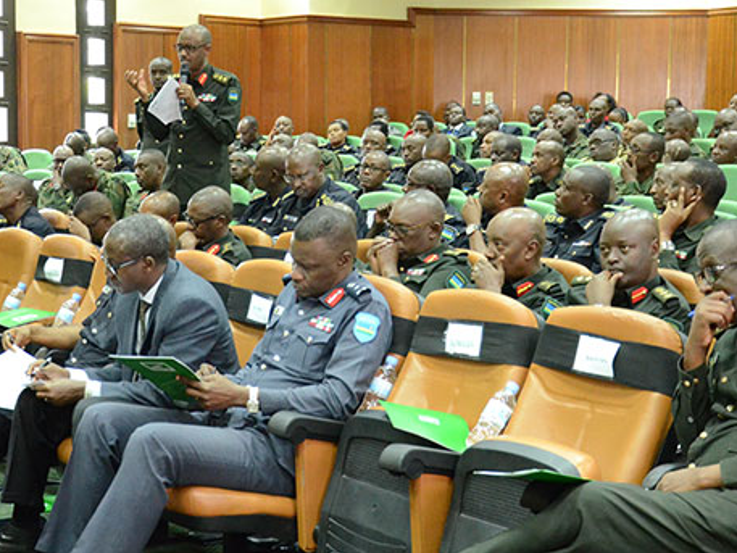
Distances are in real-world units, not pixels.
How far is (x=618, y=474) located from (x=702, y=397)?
0.27 meters

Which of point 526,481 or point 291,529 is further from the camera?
point 291,529

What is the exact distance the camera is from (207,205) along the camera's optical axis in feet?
17.8

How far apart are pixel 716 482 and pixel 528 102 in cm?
1559

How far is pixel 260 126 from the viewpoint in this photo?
17060 mm

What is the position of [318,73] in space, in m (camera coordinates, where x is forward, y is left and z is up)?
(16.53, 0.67, 2.70)

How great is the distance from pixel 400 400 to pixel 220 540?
0.98m

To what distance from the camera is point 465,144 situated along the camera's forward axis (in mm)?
12778

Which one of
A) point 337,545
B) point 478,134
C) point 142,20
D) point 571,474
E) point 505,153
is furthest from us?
point 142,20

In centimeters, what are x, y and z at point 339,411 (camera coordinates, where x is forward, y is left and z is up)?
(337, 8, -37)

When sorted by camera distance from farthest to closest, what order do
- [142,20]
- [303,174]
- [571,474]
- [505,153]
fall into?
[142,20] > [505,153] > [303,174] > [571,474]

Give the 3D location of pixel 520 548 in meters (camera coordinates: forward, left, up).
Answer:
(2.58, -0.31, -0.56)

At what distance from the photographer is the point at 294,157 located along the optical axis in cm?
630

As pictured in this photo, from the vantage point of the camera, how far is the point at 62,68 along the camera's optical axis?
15414 mm

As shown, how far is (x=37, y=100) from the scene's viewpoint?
1526cm

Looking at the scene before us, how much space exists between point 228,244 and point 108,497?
2.38 metres

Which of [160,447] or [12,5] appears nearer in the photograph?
[160,447]

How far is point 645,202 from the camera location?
613 cm

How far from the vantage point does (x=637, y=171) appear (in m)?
7.68

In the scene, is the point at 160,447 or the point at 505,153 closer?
the point at 160,447

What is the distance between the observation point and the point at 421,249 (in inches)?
174

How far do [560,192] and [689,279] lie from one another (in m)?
1.36

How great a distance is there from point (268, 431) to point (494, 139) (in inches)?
239
